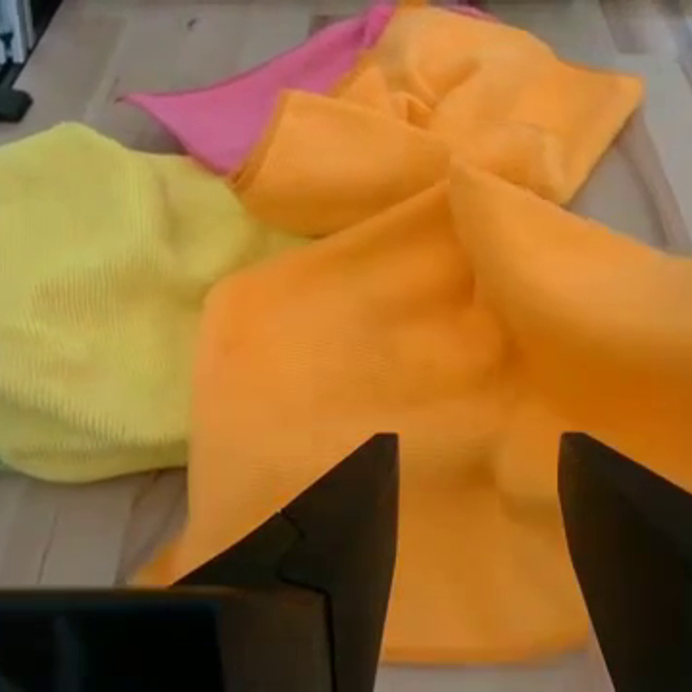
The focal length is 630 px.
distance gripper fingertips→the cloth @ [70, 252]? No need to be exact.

23cm

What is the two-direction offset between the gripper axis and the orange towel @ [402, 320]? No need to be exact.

Left by 2cm; down by 3cm

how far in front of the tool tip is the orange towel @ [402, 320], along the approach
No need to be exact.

16cm

